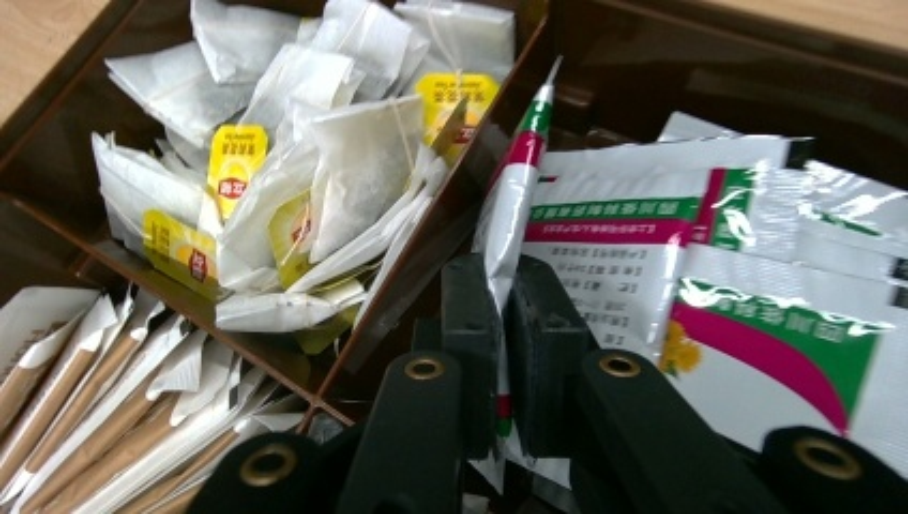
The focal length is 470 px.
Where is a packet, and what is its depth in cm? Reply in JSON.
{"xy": [240, 33], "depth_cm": 16.4}
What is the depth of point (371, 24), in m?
0.148
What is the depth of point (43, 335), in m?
0.149
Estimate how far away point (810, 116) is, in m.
0.120
